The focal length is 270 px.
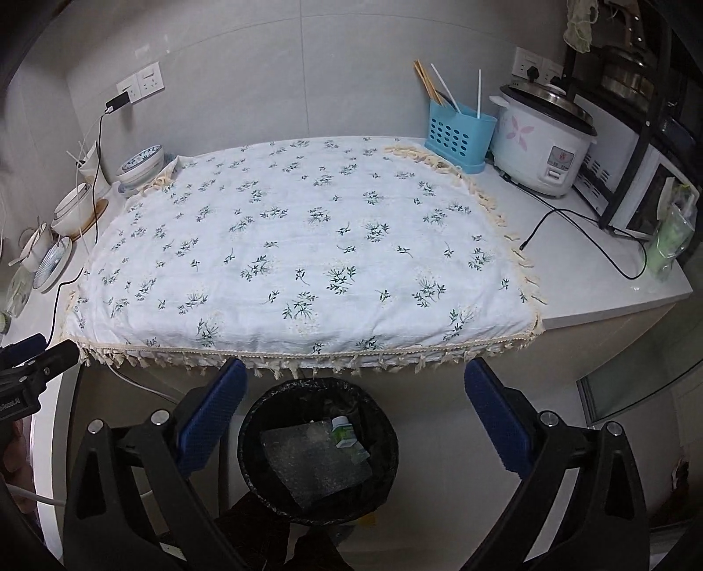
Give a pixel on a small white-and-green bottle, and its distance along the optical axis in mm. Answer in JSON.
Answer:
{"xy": [343, 433], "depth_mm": 536}

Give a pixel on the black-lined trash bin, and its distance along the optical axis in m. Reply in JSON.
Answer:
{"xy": [319, 448], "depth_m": 0.522}

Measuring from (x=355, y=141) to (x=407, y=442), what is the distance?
1033 millimetres

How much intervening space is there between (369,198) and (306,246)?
0.149 m

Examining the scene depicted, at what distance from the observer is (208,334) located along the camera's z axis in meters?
0.296

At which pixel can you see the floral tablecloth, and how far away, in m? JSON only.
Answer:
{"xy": [303, 259], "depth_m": 0.363}

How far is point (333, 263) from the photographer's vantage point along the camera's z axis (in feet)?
1.177

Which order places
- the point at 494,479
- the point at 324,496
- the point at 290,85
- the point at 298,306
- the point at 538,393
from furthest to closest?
the point at 538,393
the point at 494,479
the point at 290,85
the point at 324,496
the point at 298,306

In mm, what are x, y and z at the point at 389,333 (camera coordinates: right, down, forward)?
(34, 53, 303)

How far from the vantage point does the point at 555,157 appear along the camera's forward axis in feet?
1.295

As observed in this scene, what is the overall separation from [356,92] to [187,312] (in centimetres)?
59.3

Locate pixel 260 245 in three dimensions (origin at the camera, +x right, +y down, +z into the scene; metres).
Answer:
(-0.145, -0.060, 0.381)

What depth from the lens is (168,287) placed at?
1.092ft

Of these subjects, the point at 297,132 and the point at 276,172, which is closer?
the point at 276,172

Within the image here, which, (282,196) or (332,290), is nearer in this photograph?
(332,290)

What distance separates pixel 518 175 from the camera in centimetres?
48.5

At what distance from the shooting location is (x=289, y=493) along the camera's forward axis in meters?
0.398

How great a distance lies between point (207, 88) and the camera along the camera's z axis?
46.3 cm

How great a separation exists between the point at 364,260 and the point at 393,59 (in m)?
0.506

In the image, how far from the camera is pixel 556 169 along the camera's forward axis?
41.4 cm

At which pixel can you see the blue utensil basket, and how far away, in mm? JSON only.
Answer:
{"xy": [457, 134], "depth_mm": 486}
